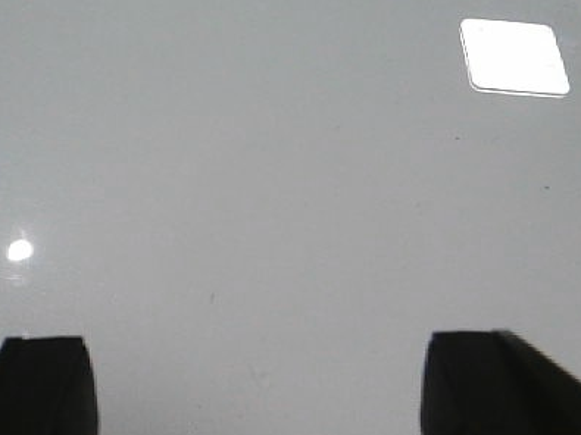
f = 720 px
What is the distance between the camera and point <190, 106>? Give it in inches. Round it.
23

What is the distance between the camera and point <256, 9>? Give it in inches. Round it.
26

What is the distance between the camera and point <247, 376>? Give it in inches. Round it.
18

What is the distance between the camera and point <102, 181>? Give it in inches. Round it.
21

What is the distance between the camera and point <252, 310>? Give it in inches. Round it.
19

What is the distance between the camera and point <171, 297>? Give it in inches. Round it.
19

